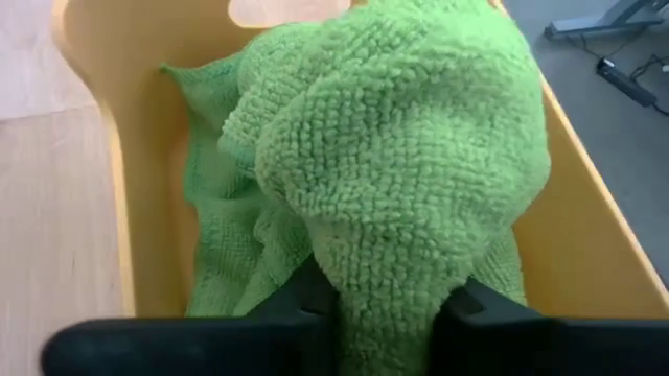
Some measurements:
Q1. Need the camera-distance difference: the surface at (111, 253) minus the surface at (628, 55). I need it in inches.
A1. Approx. -55.5 in

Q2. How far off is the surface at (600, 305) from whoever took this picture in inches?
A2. Approx. 4.1 in

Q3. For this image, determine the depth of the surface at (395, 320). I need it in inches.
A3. Approx. 2.8 in

